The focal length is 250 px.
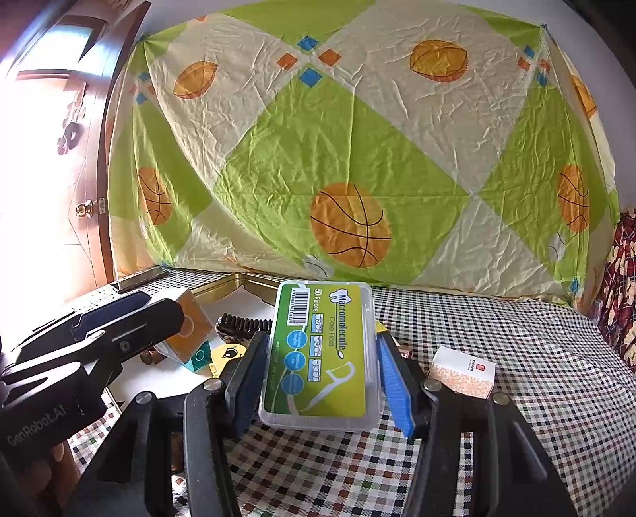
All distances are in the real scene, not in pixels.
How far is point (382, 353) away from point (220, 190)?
509 millimetres

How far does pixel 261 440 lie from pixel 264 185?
0.43 meters

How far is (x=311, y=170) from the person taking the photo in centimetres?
42.9

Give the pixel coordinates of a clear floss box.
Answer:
(322, 353)

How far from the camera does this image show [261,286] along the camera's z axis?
15.73 inches

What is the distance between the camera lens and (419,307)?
0.41 m

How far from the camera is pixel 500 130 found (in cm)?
32.4

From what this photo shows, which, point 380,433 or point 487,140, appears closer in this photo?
point 380,433

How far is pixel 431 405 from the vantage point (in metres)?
0.07

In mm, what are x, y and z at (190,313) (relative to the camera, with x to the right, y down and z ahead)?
(-72, 22, 120)

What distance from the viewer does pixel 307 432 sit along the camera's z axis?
176 millimetres

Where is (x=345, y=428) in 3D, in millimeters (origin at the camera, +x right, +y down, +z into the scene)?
(10, 63, 85)

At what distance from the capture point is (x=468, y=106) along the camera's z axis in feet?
1.07

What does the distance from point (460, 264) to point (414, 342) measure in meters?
0.22

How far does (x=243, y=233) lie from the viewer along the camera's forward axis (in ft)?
1.71

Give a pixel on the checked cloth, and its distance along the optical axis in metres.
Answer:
[516, 377], 0.211 metres

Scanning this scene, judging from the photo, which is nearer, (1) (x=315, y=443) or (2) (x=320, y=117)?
(1) (x=315, y=443)

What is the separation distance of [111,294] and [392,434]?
594 millimetres

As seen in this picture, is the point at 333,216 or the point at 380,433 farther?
the point at 333,216
